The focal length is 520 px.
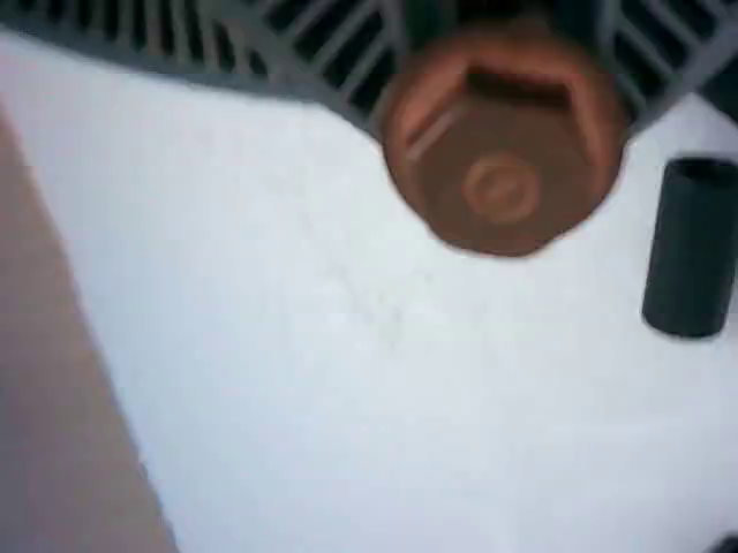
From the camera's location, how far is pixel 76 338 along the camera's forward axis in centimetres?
18.9

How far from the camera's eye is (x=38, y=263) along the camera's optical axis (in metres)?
0.188

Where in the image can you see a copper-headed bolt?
[502,144]

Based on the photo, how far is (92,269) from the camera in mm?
195

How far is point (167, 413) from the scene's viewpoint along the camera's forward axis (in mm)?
195

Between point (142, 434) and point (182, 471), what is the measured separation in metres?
0.020

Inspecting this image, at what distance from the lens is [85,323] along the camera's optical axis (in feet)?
0.627

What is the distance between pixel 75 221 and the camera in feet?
0.640

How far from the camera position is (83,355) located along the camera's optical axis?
18.9 cm

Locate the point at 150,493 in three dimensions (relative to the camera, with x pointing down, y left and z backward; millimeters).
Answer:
(79, 73, -186)

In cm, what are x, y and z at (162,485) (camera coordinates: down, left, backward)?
(7.7, 6.9, -18.8)

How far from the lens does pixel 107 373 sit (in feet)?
0.624
